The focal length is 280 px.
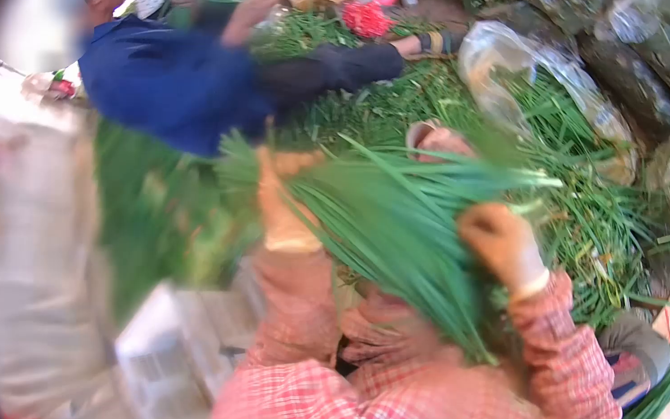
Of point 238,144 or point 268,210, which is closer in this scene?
point 268,210

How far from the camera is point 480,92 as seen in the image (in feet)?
2.148

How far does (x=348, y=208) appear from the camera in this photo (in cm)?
29.4

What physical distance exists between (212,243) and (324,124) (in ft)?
1.681

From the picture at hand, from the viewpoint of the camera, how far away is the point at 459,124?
688 mm

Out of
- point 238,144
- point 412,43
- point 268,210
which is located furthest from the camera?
point 412,43

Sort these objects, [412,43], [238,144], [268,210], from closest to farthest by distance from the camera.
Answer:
[268,210] → [238,144] → [412,43]

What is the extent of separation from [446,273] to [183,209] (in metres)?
0.939

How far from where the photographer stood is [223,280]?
0.895 metres

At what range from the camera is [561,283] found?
0.214 m

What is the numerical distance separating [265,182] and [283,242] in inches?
2.70

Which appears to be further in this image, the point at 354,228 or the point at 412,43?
the point at 412,43

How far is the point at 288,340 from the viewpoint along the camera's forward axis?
0.929ft

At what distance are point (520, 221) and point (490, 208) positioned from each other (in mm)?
39

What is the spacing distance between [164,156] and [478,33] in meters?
1.199

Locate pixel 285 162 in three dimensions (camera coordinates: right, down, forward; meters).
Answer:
(-0.056, -0.052, 0.301)

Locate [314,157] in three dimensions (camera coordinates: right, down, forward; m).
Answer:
(-0.023, -0.058, 0.305)

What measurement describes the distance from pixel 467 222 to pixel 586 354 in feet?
0.708

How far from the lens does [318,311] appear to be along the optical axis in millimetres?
291

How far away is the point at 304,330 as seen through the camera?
0.288 meters

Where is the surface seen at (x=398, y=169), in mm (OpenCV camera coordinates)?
(72, -46, 308)

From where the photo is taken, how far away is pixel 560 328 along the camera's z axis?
0.646 ft
